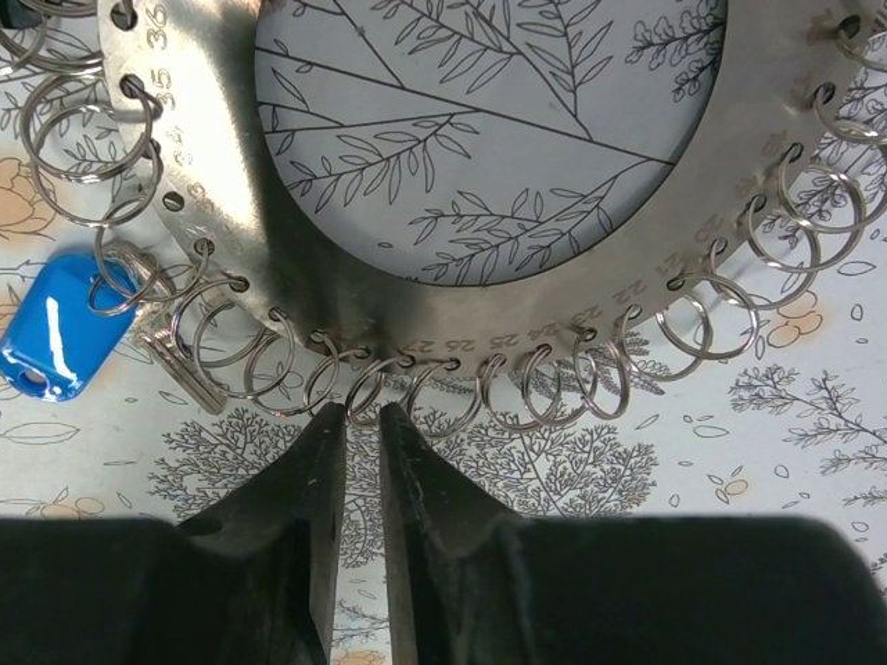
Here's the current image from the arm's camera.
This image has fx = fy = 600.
### Identify whether the blue key is left or right of the gripper in the image.
A: right
B: left
B: left

### how much further does the gripper need to advance to be level with the blue key
0.7 centimeters

